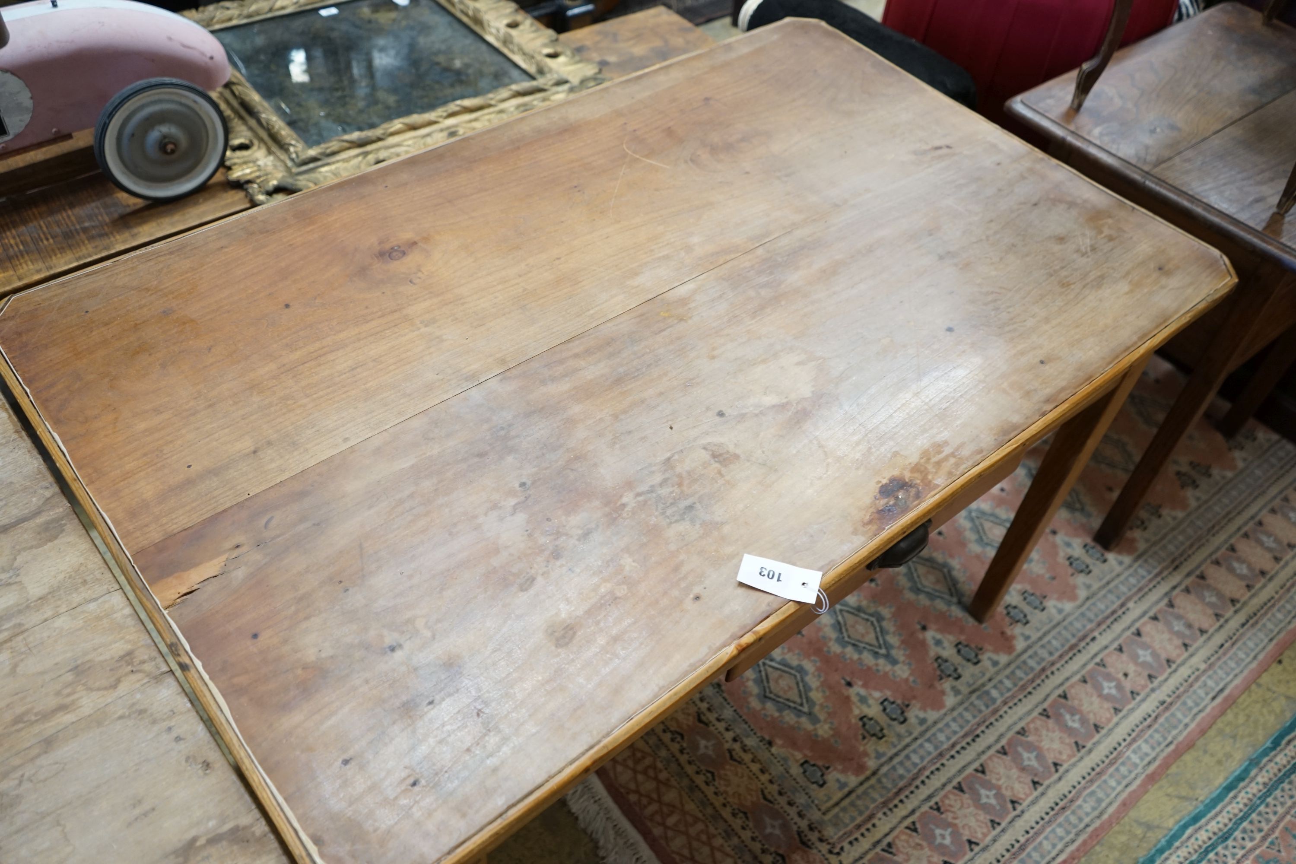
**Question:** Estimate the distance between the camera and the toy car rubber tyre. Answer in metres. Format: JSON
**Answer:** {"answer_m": 1.55}

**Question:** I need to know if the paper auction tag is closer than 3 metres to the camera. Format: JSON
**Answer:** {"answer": true}

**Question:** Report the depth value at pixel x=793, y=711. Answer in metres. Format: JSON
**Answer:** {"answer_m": 1.68}

